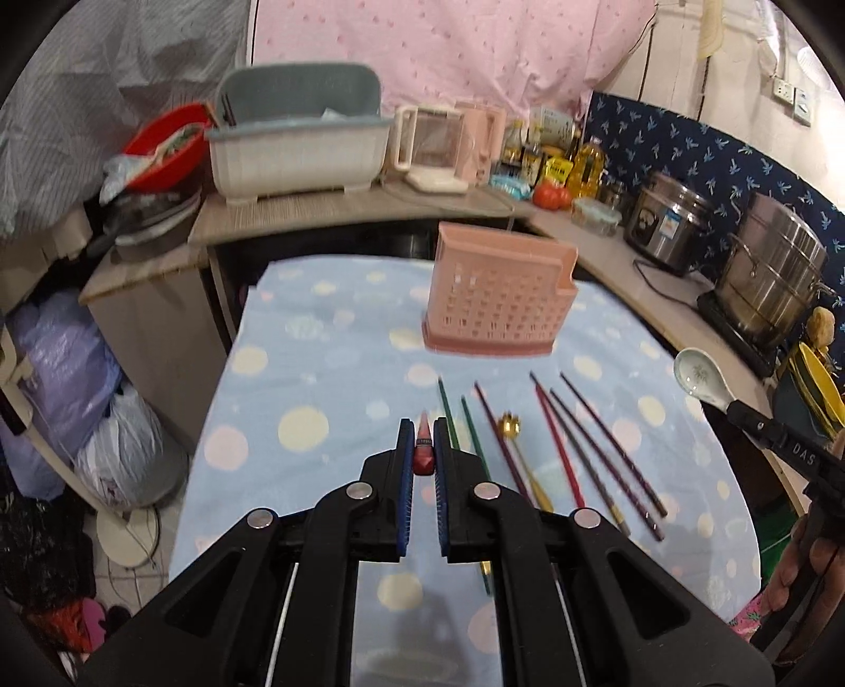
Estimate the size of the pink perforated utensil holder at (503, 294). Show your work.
Physical span: about 15.9 cm
Opposite edges: (492, 355), (512, 233)
Apparent span = sqrt((512 - 492)^2 + (355 - 233)^2) = 124 px
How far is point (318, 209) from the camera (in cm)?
57.4
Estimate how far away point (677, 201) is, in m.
0.619
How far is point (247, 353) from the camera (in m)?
0.355
